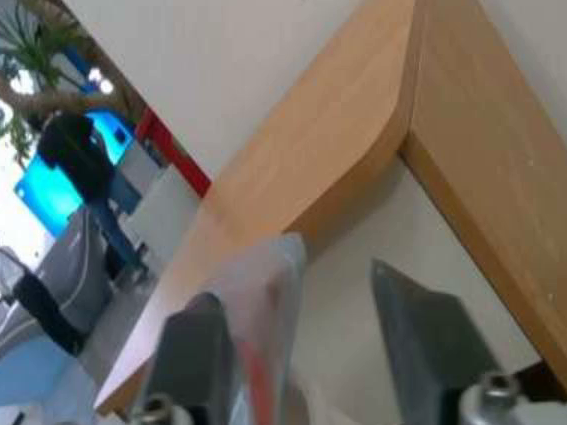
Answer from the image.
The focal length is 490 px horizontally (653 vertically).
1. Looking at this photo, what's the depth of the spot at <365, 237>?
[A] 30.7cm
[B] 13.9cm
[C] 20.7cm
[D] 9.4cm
[A] 30.7cm
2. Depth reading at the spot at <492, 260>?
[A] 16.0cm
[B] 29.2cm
[B] 29.2cm
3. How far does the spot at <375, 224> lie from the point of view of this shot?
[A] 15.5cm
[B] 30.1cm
[B] 30.1cm
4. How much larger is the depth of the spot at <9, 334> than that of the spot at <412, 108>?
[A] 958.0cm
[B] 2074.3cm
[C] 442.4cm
[C] 442.4cm
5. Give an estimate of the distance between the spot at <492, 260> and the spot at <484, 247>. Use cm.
0.9cm.
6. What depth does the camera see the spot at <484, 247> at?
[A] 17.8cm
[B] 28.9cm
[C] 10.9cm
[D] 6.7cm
[B] 28.9cm
